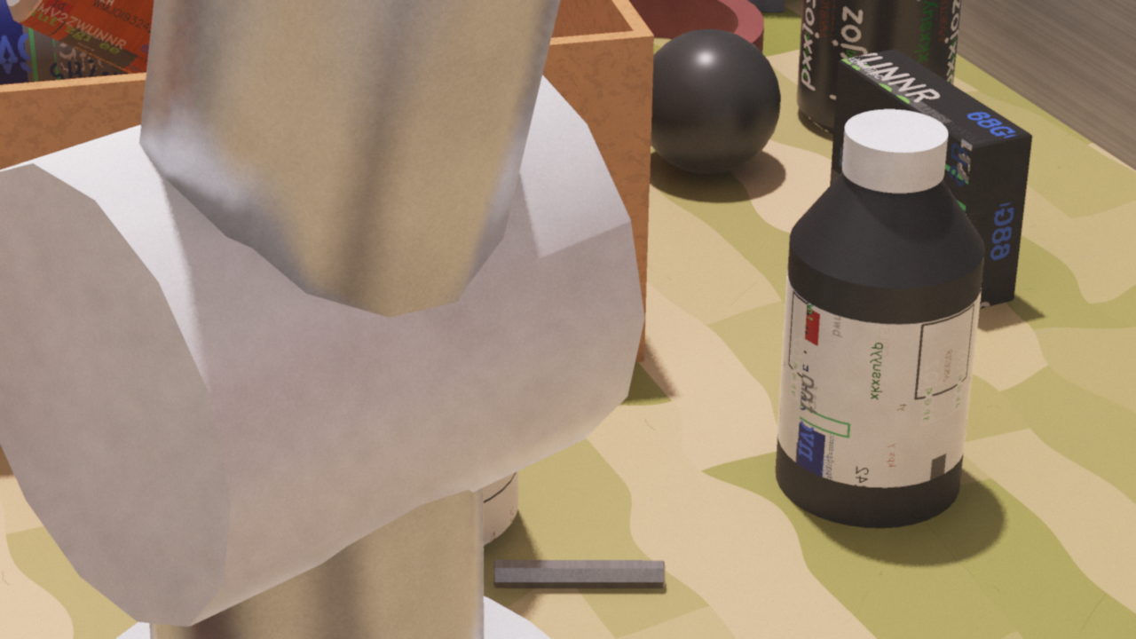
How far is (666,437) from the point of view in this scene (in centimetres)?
78.8

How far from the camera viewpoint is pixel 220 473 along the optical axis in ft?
1.58

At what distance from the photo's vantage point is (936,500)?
74.6 centimetres

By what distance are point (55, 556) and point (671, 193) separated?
316 millimetres

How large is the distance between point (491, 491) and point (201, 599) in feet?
0.71

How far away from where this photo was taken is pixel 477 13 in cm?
45.5

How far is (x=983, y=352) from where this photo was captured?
83.8 cm

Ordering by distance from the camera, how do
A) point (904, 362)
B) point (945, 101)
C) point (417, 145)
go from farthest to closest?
1. point (945, 101)
2. point (904, 362)
3. point (417, 145)

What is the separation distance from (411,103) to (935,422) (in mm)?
310

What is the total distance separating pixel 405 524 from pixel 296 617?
1.27 inches

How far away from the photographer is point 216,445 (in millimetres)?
478

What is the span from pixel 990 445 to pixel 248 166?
0.38 m

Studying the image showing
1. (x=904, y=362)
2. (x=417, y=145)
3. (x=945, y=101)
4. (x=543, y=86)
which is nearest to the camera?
(x=417, y=145)

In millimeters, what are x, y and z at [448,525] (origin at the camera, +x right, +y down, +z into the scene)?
(-27, 47, 551)

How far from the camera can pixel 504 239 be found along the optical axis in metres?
0.52

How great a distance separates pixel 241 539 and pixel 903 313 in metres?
0.28

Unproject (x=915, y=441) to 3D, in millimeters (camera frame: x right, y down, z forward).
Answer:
(105, 37, 729)

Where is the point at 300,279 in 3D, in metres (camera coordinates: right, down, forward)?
(-0.054, -0.008, 0.489)

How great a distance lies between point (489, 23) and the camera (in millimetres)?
459

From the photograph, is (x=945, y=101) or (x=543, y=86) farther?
(x=945, y=101)

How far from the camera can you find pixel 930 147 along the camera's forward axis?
69.9cm

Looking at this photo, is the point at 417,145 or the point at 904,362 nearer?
the point at 417,145
